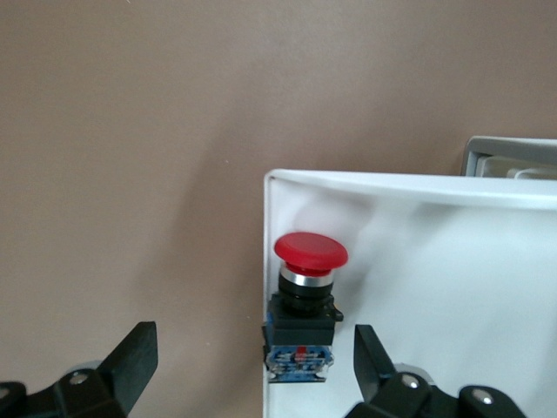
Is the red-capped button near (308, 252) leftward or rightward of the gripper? right
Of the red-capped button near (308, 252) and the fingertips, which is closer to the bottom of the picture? the fingertips
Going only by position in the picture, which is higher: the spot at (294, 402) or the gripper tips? the gripper tips
